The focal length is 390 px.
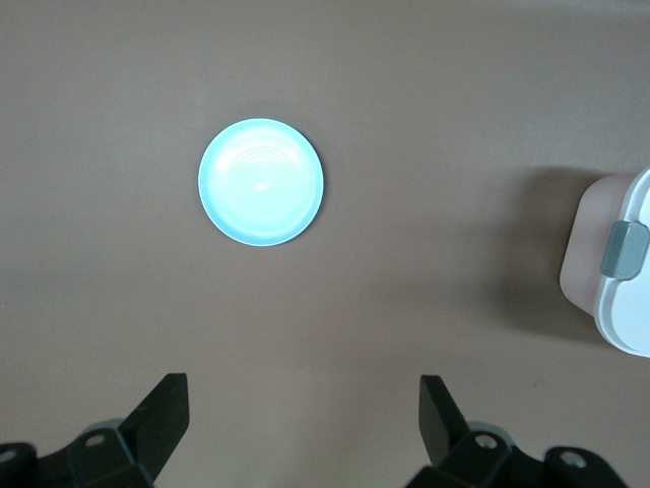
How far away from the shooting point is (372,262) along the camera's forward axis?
606 mm

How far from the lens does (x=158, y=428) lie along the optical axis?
126 millimetres

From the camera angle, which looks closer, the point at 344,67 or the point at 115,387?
the point at 344,67

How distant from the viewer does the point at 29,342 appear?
2.147ft

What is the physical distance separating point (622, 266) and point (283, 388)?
1.644ft

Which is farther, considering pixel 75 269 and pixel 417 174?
pixel 75 269

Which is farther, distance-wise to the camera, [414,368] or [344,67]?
[414,368]

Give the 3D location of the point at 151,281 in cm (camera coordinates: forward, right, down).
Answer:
(62.7, -28.2, 5.2)

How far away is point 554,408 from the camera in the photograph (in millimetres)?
633

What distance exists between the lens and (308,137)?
1.901 feet

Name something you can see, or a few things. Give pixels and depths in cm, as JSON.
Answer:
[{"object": "round light-blue plate", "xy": [260, 182], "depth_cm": 58.7}]

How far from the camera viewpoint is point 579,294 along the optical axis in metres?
0.530

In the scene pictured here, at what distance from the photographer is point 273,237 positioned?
594mm

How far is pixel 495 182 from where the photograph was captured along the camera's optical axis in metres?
0.578

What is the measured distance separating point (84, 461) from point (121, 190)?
58.7cm

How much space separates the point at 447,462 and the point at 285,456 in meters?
0.658

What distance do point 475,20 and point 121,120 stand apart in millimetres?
532

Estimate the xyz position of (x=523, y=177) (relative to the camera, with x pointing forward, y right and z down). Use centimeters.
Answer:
(57.5, 28.7, -10.4)
